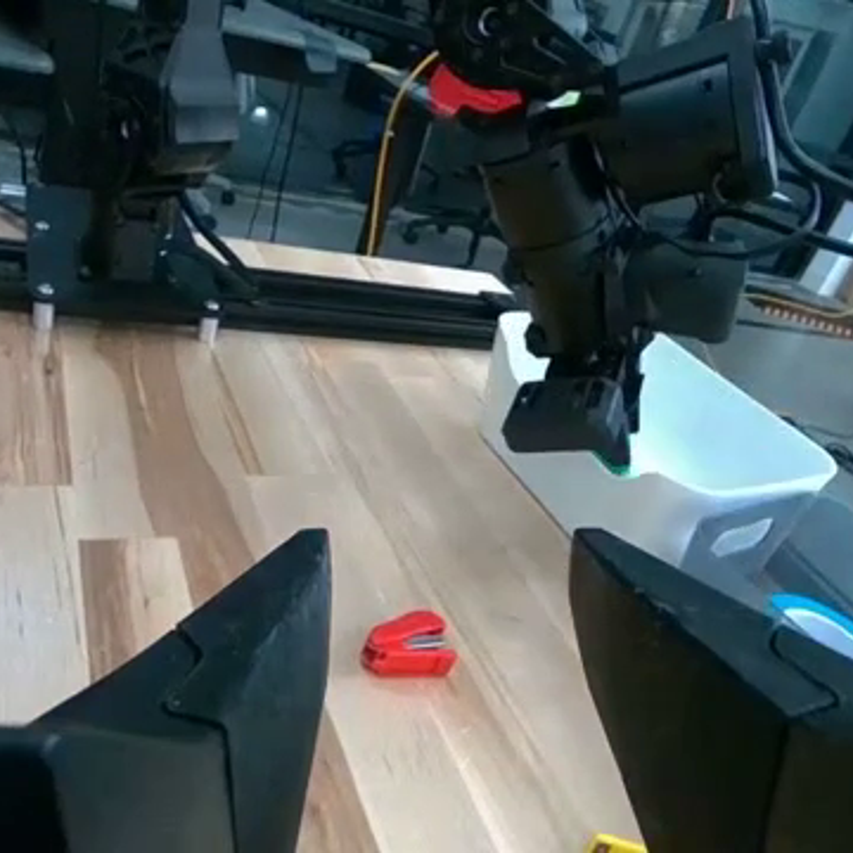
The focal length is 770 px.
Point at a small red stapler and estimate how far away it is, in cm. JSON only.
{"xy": [411, 645], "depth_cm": 33.2}
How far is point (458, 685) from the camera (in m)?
0.340
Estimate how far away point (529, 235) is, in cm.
37.7
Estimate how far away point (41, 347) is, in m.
0.473
